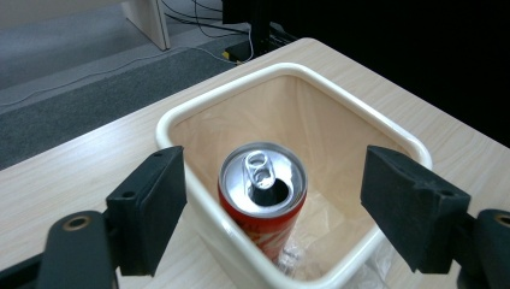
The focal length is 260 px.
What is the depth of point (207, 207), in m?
0.149
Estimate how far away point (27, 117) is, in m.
1.213
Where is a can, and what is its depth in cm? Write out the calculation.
Position in the image: (262, 180)
Endpoints: (220, 179), (298, 212)
Size in the image = sqrt((298 - 220)^2 + (212 - 179)^2) = 85 px
Real size: about 5.1 cm
Depth = focal length * real size / size in the image = 260 * 5.1 / 85 = 15.6 cm
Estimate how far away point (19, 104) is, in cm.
126.2
